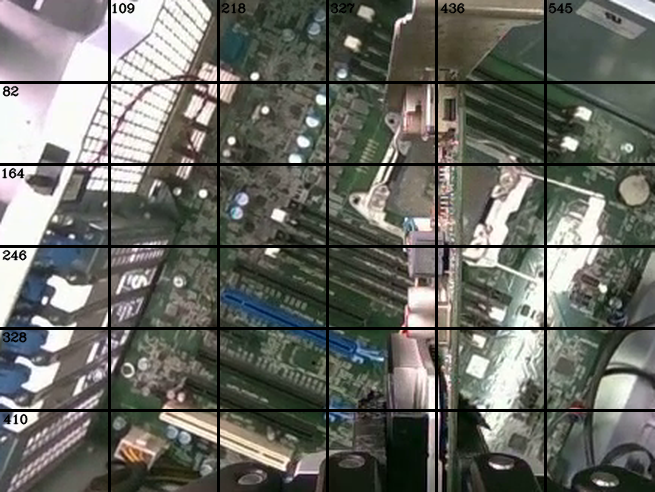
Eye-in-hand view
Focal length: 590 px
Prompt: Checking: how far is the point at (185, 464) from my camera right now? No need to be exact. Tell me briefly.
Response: Maybe 39 cm.

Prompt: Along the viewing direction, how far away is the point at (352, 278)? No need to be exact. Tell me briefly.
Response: Estimated at 38 cm.

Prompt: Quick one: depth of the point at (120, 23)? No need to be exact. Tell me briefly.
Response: Close to 24 cm.

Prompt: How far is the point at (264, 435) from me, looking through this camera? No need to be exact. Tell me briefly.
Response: 39 cm.

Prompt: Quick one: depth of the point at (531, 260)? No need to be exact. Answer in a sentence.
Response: The camera is 37 cm from the point at (531, 260).

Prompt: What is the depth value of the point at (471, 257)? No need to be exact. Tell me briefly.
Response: Roughly 37 cm.

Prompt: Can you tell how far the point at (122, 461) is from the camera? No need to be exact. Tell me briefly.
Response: About 39 cm from the camera.

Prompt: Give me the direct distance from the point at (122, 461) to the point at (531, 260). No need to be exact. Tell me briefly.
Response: Roughly 29 cm in a straight line.

